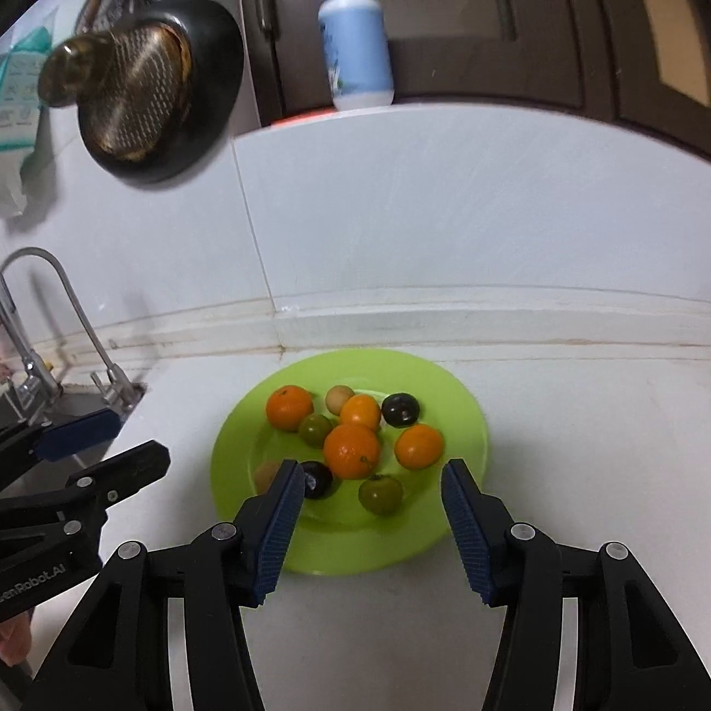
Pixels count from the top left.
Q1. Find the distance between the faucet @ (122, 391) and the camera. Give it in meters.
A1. Estimated at 0.356 m.

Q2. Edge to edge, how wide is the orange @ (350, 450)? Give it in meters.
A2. Looks like 0.040 m.

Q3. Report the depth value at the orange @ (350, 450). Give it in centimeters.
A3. It's about 22.6 cm away.

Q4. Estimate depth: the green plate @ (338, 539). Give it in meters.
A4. I'd estimate 0.200 m.

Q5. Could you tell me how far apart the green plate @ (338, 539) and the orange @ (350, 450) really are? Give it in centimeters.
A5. They're about 6.1 cm apart.

